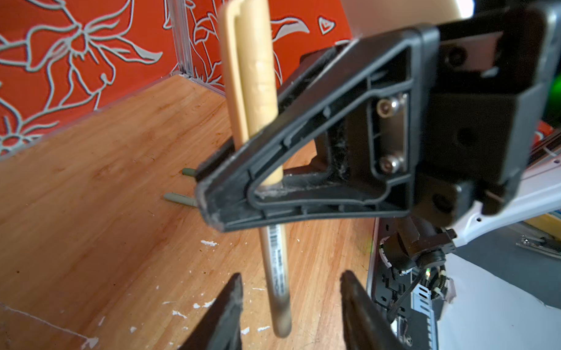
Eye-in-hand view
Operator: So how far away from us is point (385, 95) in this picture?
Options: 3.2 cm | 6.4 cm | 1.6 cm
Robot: 6.4 cm
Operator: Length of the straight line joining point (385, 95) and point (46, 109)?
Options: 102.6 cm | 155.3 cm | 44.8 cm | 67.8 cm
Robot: 67.8 cm
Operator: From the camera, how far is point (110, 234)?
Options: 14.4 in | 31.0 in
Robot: 14.4 in
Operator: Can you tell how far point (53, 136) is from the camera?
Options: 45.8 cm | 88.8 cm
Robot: 45.8 cm
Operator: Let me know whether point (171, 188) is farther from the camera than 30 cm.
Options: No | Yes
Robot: Yes
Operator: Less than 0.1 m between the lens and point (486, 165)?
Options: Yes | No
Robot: Yes
